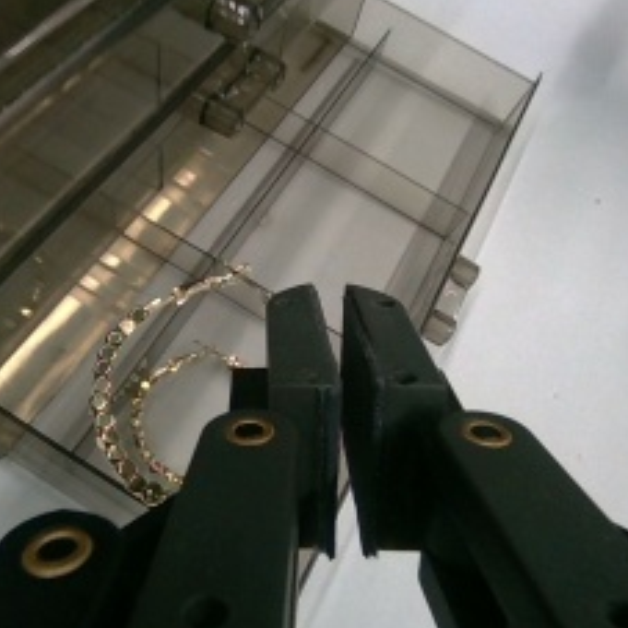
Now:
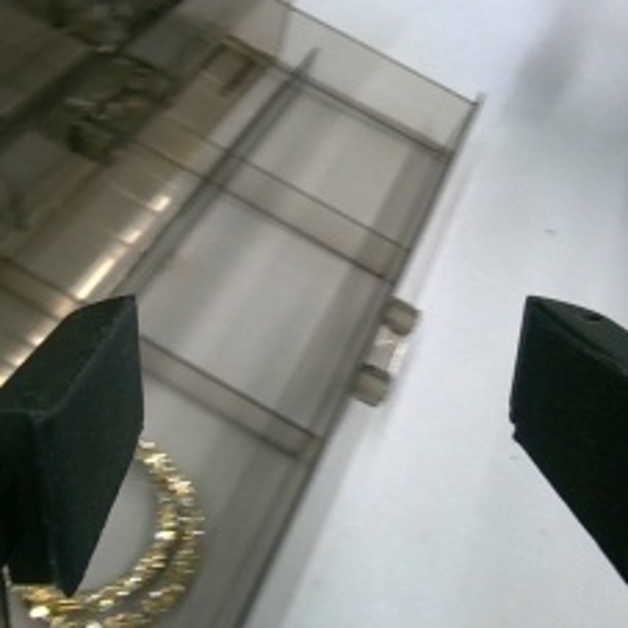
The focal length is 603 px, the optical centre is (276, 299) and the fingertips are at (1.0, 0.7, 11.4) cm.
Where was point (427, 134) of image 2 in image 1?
[487, 109]
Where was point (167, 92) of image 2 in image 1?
[276, 76]
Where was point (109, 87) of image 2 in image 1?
[231, 71]
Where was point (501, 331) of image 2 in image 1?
[550, 288]
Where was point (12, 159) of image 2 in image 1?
[163, 133]
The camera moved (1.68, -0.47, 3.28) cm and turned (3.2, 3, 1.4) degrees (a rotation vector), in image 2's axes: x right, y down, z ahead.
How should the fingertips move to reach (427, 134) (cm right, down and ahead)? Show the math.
Same point in image 1: (487, 109)
Lens distortion: small
With the camera's turn undone = (487, 109) rotated by (-3.2, -3, -1.4) degrees = (445, 144)
Parallax in x = 445 - 427 = 18 px
Pixels from centre = 445 - 276 = 169 px
Depth = (focal length * move right - pixels from centre * move ahead) / parallax = (603 * 1.68 - 169 * 3.28) / 18 = (1013.04 - 554.32) / 18 = 458.72 / 18 = 25.5 cm
Right of the camera = (x - centre x) * depth / focal length = (427 - 276) * 25.5 / 603 = 6.4 cm
Down from the camera = (y - centre y) * depth / focal length = (134 - 299) * 25.5 / 603 = -7.0 cm
From the fingertips = (right, down, depth) - fingertips = (6.4, -7.0, 25.5) - (1.0, 0.7, 11.4) = (5.4, -7.7, 14.1) cm
Is that point where the fingertips would close? no
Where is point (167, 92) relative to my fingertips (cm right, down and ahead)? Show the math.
Same point in image 1: (276, 76)
Lens distortion: small
With the camera's turn undone = (276, 76) rotated by (-3.2, -3, -1.4) degrees = (240, 114)
Parallax in x = 240 - 167 = 73 px
Pixels from centre = 240 - 276 = -36 px
Depth = (focal length * move right - pixels from centre * move ahead) / parallax = (603 * 1.68 - (-36) * 3.28) / 73 = (1013.04 - (-118.08)) / 73 = 1131.12 / 73 = 15.5 cm
Right of the camera = (x - centre x) * depth / focal length = (167 - 276) * 15.5 / 603 = -2.8 cm
Down from the camera = (y - centre y) * depth / focal length = (92 - 299) * 15.5 / 603 = -5.3 cm
From the fingertips = (right, down, depth) - fingertips = (-2.8, -5.3, 15.5) - (1.0, 0.7, 11.4) = (-3.8, -6.0, 4.1) cm
Is that point where the fingertips would close? no
